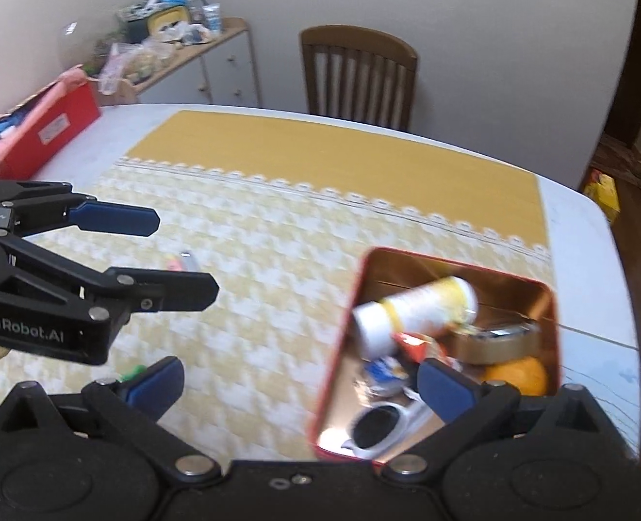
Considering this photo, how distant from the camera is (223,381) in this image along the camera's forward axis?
29.6 centimetres

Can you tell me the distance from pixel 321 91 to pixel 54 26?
36.30 inches

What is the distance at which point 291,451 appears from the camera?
0.26 meters

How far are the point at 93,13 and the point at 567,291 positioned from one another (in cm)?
126.4

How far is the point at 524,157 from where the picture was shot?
110.1 centimetres

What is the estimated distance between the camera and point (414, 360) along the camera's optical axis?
259 mm

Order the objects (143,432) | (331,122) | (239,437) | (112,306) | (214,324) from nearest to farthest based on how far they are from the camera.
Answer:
(143,432) → (112,306) → (239,437) → (214,324) → (331,122)

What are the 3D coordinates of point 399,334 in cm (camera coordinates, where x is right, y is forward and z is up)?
(6.1, 26.9, -5.7)

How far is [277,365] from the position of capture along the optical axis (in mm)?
305

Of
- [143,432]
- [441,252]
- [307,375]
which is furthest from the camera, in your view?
[441,252]

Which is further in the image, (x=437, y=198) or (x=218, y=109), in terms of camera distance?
(x=218, y=109)

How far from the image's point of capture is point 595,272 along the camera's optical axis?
360mm

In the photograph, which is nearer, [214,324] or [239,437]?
[239,437]

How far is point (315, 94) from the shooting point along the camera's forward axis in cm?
120.5

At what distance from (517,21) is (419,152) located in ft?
2.47

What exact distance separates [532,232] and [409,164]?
7.58 inches

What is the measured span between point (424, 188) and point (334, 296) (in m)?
0.20

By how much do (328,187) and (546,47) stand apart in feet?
3.08

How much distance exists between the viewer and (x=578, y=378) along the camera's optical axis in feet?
0.91

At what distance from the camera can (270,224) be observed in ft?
1.38

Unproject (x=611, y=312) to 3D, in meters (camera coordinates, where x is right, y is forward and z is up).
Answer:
(0.349, 0.323, -0.056)

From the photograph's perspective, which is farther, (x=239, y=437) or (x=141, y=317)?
(x=141, y=317)

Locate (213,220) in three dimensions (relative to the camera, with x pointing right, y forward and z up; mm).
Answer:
(-130, 428, 50)
